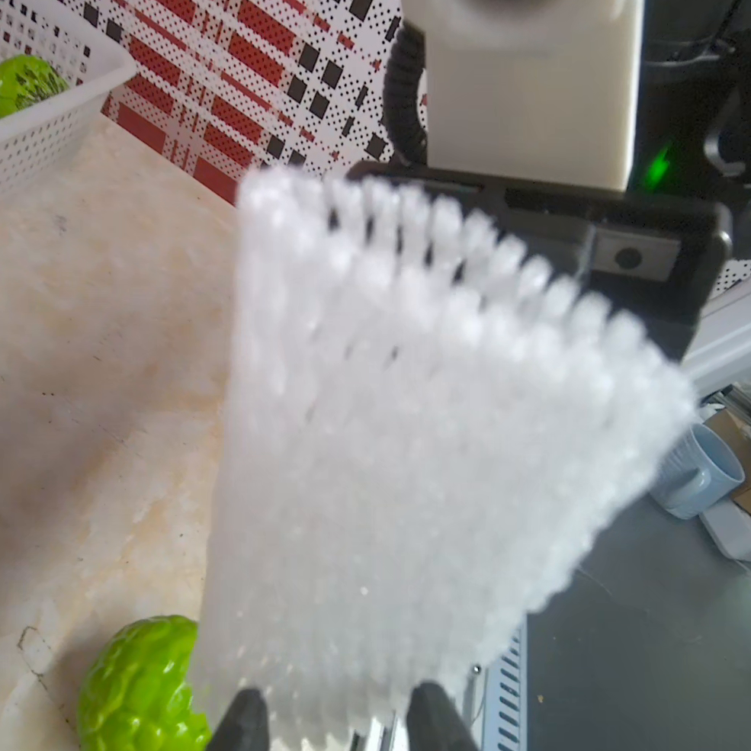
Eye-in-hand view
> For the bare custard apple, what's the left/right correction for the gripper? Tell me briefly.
Probably 8.8 cm to the left.
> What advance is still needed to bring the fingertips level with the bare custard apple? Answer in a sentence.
It's 9.1 cm.
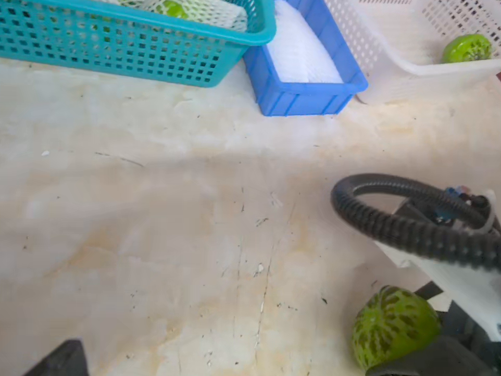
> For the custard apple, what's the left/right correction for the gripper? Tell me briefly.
Probably 10.8 cm to the right.
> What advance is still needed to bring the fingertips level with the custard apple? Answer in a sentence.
It's 12.8 cm.
